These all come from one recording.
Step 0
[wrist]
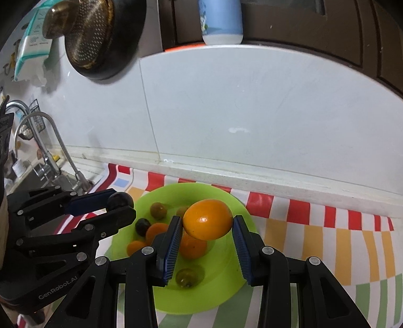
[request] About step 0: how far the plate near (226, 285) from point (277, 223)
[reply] 5.2 in
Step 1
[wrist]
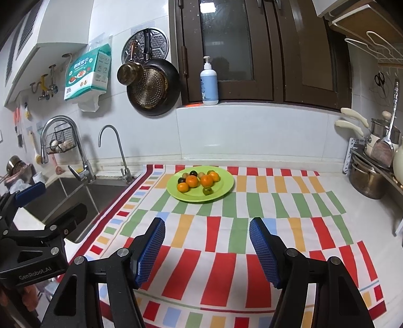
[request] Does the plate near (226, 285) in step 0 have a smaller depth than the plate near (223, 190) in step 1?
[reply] Yep
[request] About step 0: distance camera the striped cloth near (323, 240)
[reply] 7.3 in
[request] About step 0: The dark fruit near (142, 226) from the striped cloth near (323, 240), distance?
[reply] 11.5 in
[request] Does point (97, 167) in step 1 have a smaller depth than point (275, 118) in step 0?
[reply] Nope
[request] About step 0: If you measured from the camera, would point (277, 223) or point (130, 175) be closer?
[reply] Point (277, 223)
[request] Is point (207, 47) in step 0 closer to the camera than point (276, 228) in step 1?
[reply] Yep
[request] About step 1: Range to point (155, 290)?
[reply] 8.6 in
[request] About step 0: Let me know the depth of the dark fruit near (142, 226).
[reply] 8.6 in
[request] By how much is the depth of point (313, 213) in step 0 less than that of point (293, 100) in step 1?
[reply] 12.1 in
